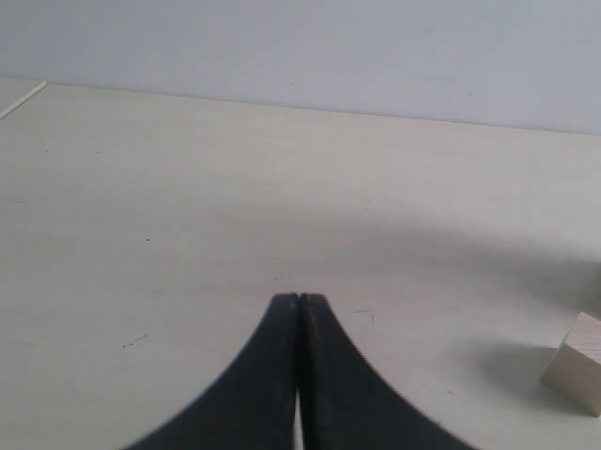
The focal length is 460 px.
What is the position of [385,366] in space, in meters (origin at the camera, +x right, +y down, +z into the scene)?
(0.061, 0.114, 0.326)

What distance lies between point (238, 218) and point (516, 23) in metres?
0.451

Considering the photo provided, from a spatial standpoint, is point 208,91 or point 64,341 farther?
point 208,91

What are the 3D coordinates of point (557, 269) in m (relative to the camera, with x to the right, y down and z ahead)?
(0.235, 0.060, 0.424)

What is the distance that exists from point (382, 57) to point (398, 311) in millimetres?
402

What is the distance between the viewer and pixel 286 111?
2.233ft

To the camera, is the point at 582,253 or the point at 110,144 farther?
the point at 110,144

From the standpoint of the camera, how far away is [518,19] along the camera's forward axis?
1.983 ft

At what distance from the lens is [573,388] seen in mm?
309

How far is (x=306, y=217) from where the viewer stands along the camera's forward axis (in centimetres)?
46.4

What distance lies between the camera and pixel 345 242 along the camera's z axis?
0.435 m

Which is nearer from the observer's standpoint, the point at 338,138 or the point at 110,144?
the point at 110,144

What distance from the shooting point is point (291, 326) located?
96mm

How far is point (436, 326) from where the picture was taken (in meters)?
0.359

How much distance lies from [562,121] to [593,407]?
495 mm

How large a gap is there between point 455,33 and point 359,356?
0.623m

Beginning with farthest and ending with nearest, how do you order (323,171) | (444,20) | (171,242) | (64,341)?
(444,20) → (323,171) → (171,242) → (64,341)

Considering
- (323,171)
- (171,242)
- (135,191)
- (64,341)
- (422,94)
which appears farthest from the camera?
(422,94)

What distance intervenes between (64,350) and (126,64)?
477mm

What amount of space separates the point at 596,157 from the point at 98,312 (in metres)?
0.627

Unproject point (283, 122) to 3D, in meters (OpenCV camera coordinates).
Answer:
(-0.022, -0.115, 0.647)

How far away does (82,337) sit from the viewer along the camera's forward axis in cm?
32.9

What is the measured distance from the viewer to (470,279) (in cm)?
40.5
